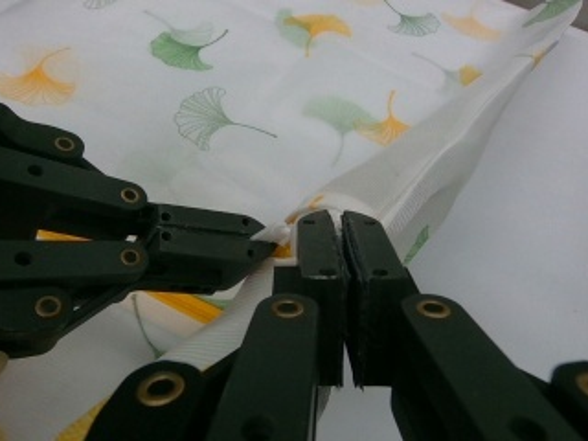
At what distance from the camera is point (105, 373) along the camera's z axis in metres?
0.17

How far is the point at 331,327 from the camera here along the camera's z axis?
0.08 metres

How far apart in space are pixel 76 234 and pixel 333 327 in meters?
0.09

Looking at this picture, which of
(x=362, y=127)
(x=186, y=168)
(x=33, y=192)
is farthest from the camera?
(x=362, y=127)

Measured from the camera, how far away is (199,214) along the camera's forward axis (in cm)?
12.4

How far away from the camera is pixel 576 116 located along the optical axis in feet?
1.00

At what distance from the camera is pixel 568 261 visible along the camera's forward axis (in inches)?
9.10

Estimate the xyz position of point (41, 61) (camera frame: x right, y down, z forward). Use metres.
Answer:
(-0.169, -0.107, 0.269)

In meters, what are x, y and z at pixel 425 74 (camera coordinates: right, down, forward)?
(0.103, -0.114, 0.309)

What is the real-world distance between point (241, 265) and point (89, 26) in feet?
0.88

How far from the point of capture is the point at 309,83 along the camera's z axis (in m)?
0.29

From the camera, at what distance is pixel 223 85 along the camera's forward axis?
0.906 ft

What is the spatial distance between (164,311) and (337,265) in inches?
5.20

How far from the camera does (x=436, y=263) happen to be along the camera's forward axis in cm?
21.8

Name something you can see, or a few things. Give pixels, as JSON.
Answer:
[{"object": "bag", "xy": [436, 153]}]

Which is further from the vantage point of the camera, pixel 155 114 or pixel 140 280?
pixel 155 114

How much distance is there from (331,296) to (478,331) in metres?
0.03

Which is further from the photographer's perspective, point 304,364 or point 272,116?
point 272,116
